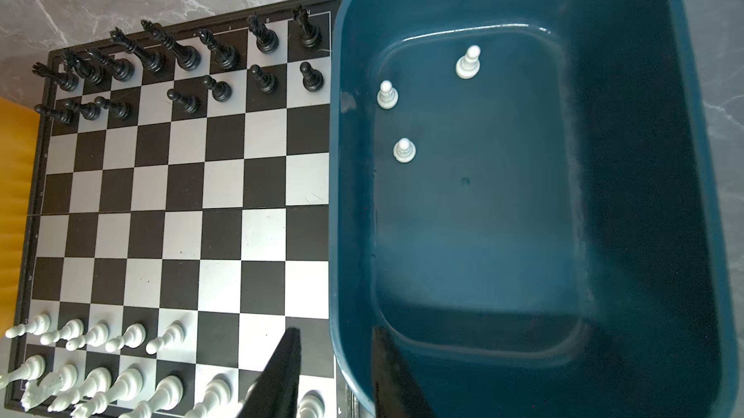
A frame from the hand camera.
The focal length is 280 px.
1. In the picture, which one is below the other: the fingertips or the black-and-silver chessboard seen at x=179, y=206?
the fingertips
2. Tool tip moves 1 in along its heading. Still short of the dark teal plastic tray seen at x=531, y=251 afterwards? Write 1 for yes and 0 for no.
1
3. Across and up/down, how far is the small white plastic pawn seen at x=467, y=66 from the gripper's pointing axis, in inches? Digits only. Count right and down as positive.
(3.8, -2.6)
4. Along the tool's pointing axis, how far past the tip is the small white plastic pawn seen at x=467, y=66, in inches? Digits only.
5.9
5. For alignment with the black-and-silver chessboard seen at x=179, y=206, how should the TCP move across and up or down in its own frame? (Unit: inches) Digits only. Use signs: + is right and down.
(-4.9, 1.3)
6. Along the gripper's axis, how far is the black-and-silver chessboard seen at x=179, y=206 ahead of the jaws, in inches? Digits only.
5.4
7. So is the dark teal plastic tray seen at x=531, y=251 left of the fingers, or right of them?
right
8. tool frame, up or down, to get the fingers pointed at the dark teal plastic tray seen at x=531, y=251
down
